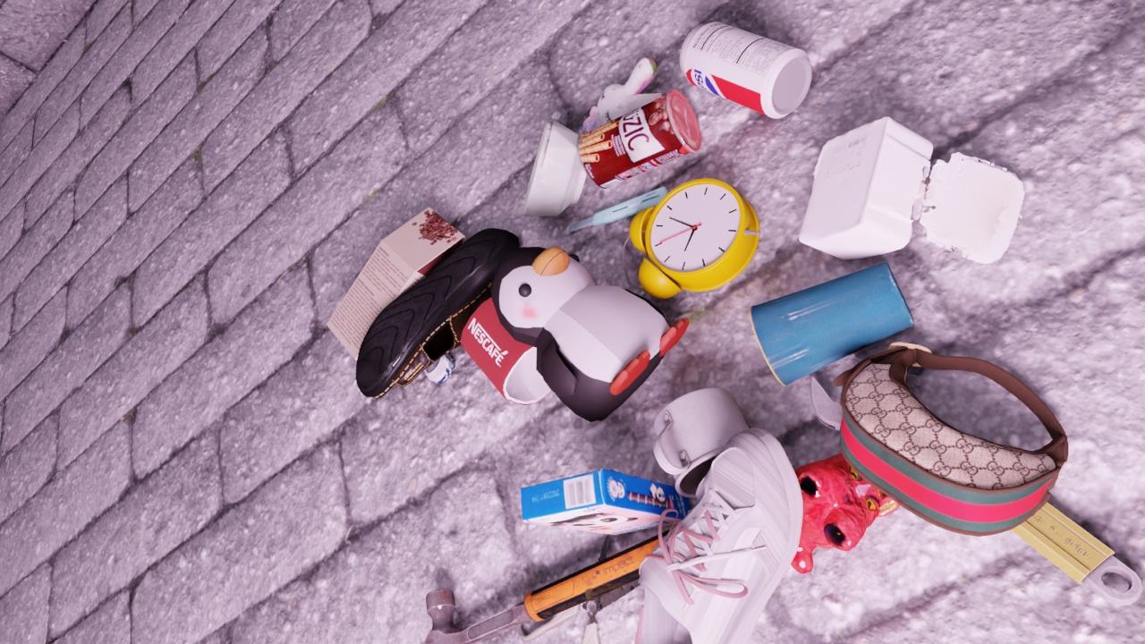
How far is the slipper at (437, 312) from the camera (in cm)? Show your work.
Edge pixels: (357, 382), (519, 239)
Actual span across the view ≈ 26.6 cm
Apparent span = sqrt((519 - 357)^2 + (382 - 239)^2) = 216 px
Focal length ≈ 820 px
Distance from the camera = focal length * actual span / apparent span = 820 * 26.6 / 216 = 101.0 cm
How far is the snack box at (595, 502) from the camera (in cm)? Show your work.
Edge pixels: (521, 488), (687, 514)
Actual span across the view ≈ 15.2 cm
Apparent span = sqrt((687 - 521)^2 + (514 - 488)^2) = 168 px
Distance from the camera = focal length * actual span / apparent span = 820 * 15.2 / 168 = 74.2 cm
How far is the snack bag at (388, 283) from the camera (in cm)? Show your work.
Edge pixels: (445, 219), (337, 338)
Actual span across the view ≈ 21.3 cm
Apparent span = sqrt((445 - 337)^2 + (338 - 219)^2) = 161 px
Distance from the camera = focal length * actual span / apparent span = 820 * 21.3 / 161 = 108.5 cm
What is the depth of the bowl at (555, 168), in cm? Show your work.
Edge pixels: (564, 125), (540, 216)
Actual span across the view ≈ 11.1 cm
Apparent span = sqrt((564 - 540)^2 + (216 - 125)^2) = 94 px
Distance from the camera = focal length * actual span / apparent span = 820 * 11.1 / 94 = 96.8 cm
